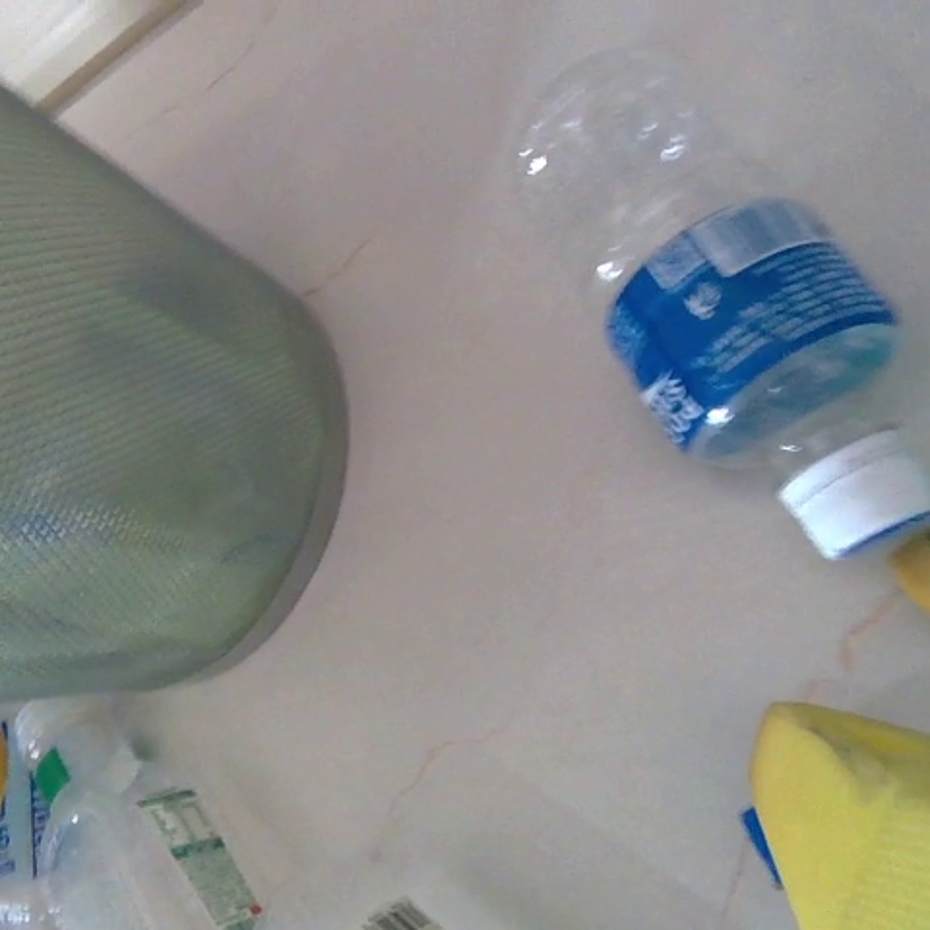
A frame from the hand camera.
Does reaching the blue-labelled bottle mean moving the hand left or right?
=> right
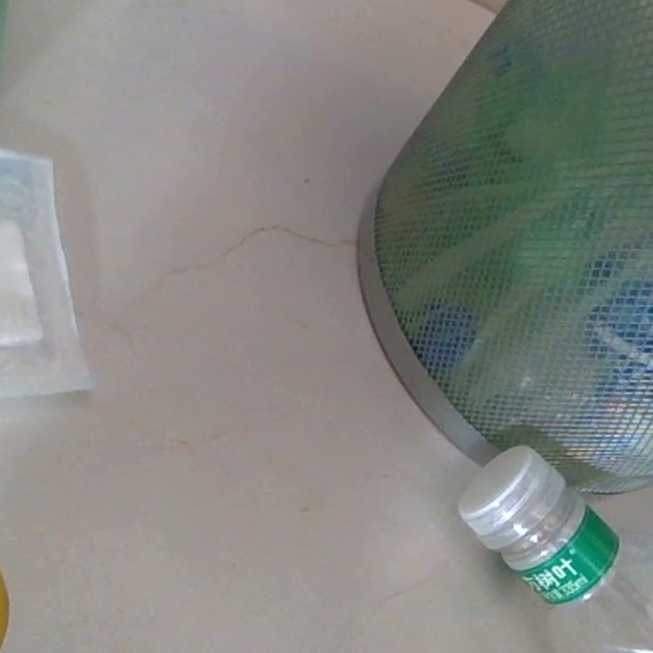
Does reaching the white-capped bottle mean moving the hand left or right?
=> right
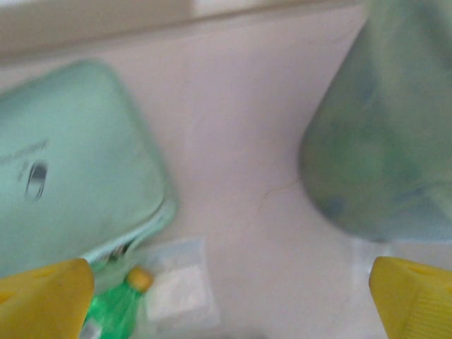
Does reaching the green bottle located at column 111, row 312 mean moving the hand left or right?
=> left
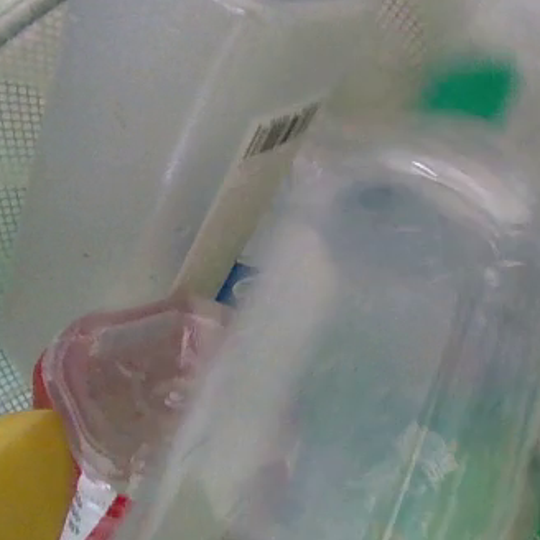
Does reaching the bottle located at column 219, row 17 mean moving the hand left or right?
=> left
